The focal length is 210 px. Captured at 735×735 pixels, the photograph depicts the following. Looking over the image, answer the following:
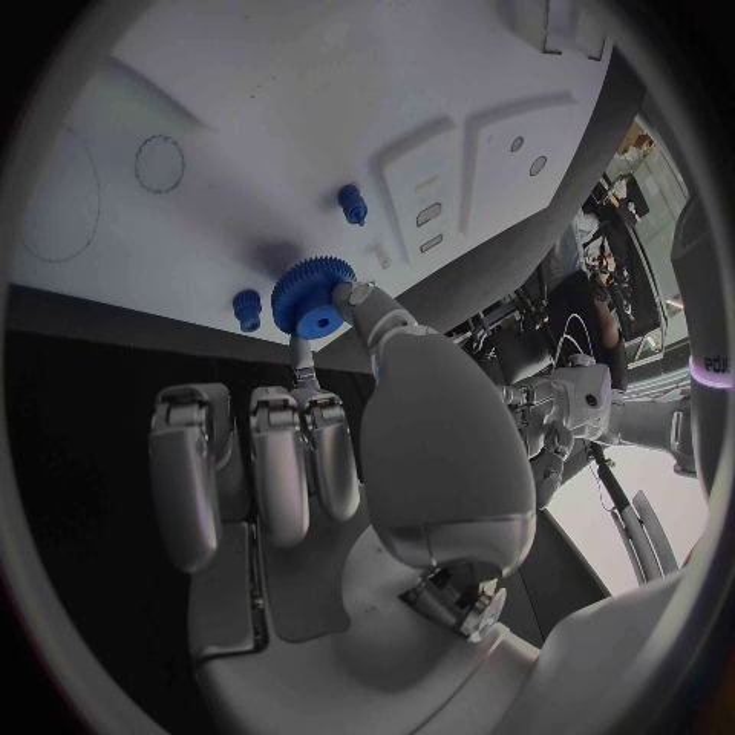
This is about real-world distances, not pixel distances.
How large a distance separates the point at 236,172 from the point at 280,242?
1.89 inches

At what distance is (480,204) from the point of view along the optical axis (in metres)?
0.147

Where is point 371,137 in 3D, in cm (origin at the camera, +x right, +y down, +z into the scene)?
(0.5, -9.3, 8.0)

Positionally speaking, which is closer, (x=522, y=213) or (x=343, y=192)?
(x=343, y=192)

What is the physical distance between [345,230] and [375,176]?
1.47 inches

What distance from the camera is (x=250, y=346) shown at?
18.9 cm

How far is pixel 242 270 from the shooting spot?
113 mm

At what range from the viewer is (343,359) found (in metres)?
0.359

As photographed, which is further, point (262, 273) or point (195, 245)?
point (262, 273)

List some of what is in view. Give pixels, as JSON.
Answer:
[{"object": "board", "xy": [230, 109]}, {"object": "gear", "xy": [313, 296]}]

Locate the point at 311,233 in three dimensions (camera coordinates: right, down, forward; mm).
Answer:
(-32, -68, 120)

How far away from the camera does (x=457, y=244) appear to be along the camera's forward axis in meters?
0.197

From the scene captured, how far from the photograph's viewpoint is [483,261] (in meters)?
0.280

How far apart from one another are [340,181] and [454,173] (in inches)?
3.19

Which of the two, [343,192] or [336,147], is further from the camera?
[343,192]

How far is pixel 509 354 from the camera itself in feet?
4.238

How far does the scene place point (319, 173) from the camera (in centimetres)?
8.8

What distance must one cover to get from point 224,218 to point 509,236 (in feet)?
1.127
